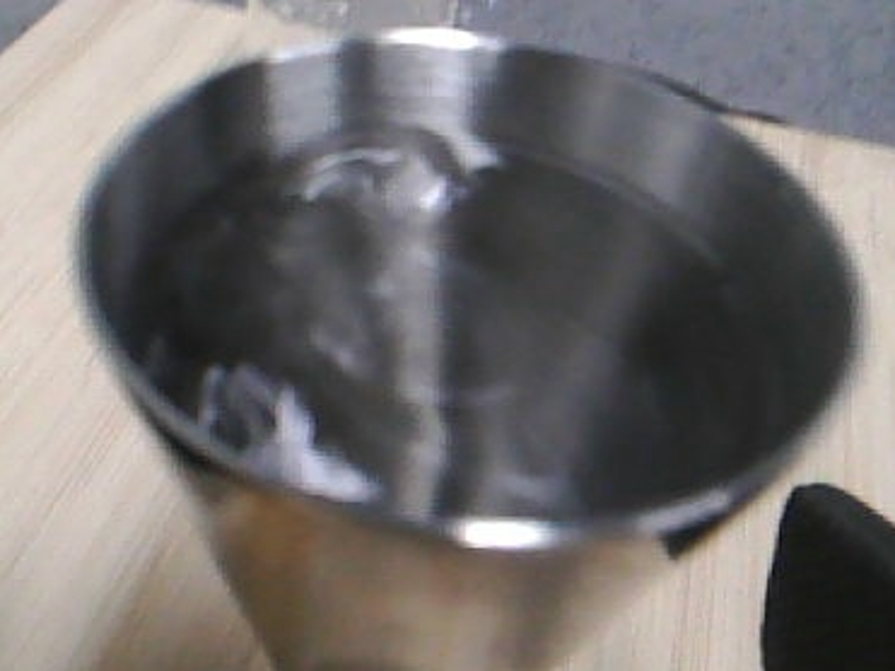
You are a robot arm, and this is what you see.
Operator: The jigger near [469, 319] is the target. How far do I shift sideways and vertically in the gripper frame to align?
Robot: 0.9cm right, then 2.0cm up
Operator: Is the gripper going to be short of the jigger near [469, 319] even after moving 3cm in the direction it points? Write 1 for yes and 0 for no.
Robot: 0
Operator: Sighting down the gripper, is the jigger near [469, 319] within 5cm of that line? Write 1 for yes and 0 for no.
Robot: 1
